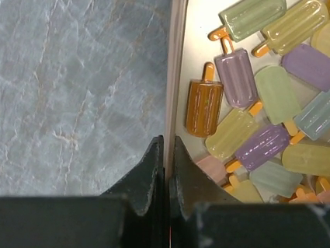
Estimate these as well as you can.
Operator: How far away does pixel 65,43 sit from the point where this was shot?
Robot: 0.207 m
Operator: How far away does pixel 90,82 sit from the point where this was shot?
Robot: 0.213 m
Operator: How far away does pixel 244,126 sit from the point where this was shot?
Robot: 0.150 m
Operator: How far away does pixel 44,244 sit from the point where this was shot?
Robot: 0.032 m
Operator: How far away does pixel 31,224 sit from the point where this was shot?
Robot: 0.033 m
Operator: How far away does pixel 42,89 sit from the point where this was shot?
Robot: 0.226 m
